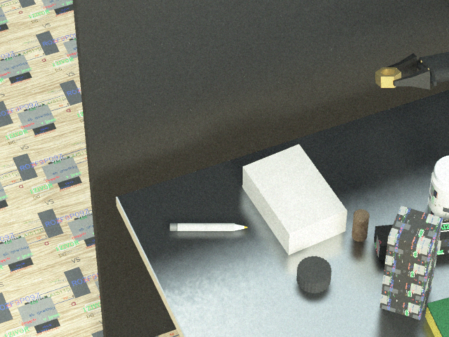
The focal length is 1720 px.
Find the depth of the box near (294,199). (in feet)
Approx. 9.9 ft.
Find the depth of the cylinder near (360,225). (in feet)
Approx. 9.9 ft.
Find the depth of the spot at (109,83). (in feet)
Approx. 10.0 ft.
